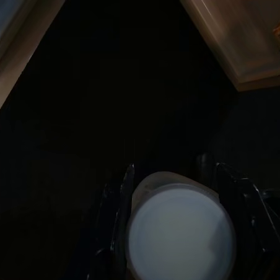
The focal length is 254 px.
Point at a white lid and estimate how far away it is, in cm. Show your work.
Pixel: (180, 242)
Opposite edges: (125, 234), (235, 234)
Size in the image = 235 - 125 = 110 px
Real size ≈ 3.4 cm
Depth = focal length * real size / size in the image = 254 * 3.4 / 110 = 7.9 cm
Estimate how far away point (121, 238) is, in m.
0.075
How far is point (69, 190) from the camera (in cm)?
61.7
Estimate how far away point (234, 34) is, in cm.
61.6
